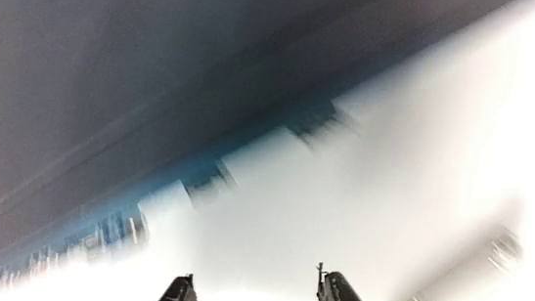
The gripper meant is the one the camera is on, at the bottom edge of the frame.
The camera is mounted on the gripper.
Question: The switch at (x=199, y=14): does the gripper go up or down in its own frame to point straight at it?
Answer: up

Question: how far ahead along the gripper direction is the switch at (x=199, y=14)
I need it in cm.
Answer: 2.2 centimetres

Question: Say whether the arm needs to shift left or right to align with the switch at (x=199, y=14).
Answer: left

